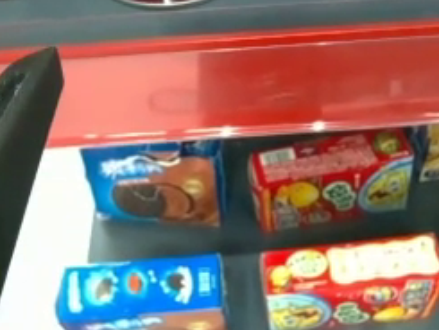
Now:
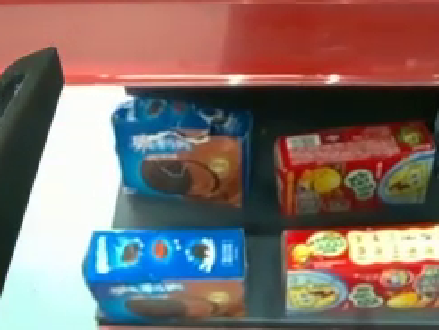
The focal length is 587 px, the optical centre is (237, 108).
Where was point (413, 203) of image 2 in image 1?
[394, 209]
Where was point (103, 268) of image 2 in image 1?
[76, 306]
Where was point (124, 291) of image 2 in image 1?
[100, 328]
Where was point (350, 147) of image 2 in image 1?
[325, 160]
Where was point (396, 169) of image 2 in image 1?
[375, 178]
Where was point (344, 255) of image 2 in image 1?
[325, 275]
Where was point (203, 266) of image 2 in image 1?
[180, 297]
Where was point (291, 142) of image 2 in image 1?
[264, 158]
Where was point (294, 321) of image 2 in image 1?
out of view
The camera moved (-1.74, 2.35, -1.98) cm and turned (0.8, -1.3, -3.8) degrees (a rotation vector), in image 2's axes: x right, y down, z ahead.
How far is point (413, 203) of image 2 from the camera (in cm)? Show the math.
Same point in image 1: (394, 209)
Lens distortion: small
With the camera's turn undone = (394, 209) rotated by (-0.8, 1.3, 3.8) degrees = (401, 229)
Shift in y = 229 - 203 = 26 px
Pixels from centre = 229 - 108 = 121 px
Depth = (focal length · move down - pixels from centre · move ahead) / shift = (587 · 2.35 - 121 · (-1.98)) / 26 = (1379.45 - (-239.58)) / 26 = 1619.03 / 26 = 62.3 cm
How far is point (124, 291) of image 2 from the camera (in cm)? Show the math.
Same point in image 1: (100, 328)
Lens distortion: small
With the camera's turn undone = (100, 328) rotated by (-0.8, 1.3, 3.8) degrees = (99, 327)
Shift in y = 327 - 291 = 36 px
Pixels from centre = 327 - 108 = 219 px
Depth = (focal length · move down - pixels from centre · move ahead) / shift = (587 · 2.35 - 219 · (-1.98)) / 36 = (1379.45 - (-433.62)) / 36 = 1813.07 / 36 = 50.4 cm
